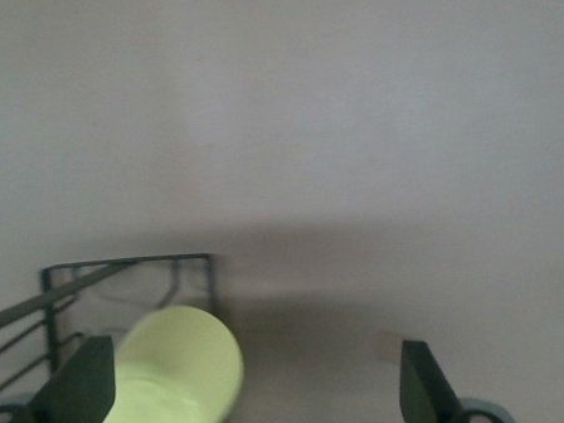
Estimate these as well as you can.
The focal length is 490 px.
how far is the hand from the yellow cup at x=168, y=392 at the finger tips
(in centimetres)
6.5 centimetres

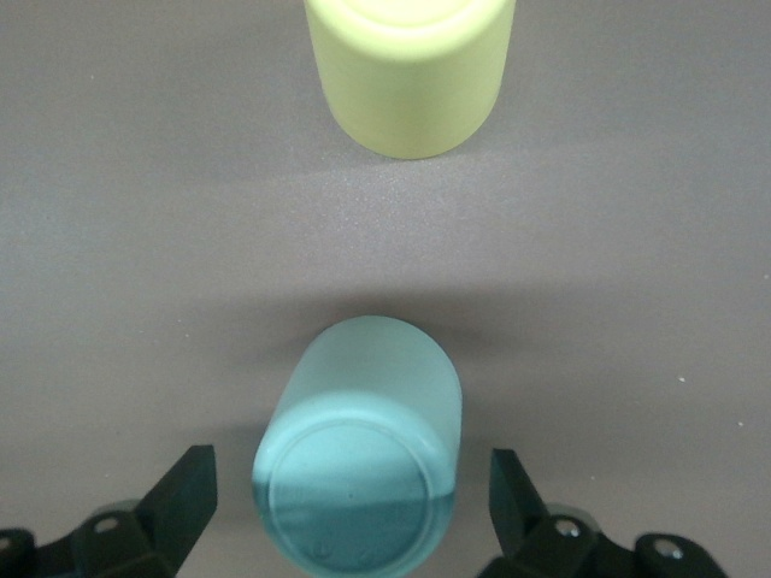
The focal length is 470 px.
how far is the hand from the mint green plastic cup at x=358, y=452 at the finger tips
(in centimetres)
4.7 centimetres

